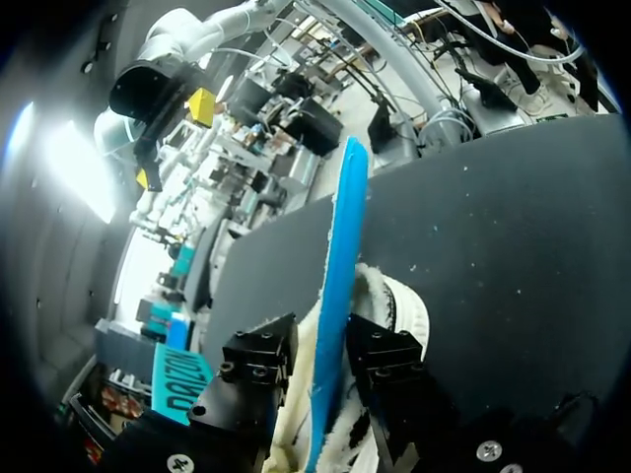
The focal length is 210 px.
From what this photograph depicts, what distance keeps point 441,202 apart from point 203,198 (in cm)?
465.4

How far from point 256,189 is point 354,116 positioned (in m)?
1.48

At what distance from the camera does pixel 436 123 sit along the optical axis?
0.73m

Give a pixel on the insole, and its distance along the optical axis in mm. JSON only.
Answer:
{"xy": [337, 267], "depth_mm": 100}

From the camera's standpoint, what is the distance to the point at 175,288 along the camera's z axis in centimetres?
438.0

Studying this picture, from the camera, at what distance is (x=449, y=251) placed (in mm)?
138

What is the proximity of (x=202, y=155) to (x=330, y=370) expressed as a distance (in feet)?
6.57

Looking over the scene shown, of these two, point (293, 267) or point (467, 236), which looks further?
point (293, 267)

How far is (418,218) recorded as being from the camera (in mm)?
170

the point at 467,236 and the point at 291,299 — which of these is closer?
the point at 467,236

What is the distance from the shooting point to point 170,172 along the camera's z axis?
3.501ft

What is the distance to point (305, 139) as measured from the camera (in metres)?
2.04

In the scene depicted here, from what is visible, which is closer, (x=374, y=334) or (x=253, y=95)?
(x=374, y=334)

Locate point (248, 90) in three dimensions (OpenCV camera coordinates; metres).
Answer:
(-0.779, -1.583, 1.598)

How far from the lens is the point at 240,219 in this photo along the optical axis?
129.70 inches

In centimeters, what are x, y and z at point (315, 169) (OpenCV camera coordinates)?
(-10.3, -77.3, 207.1)

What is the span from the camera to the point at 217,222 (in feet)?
4.14

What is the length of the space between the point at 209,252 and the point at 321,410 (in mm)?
1227
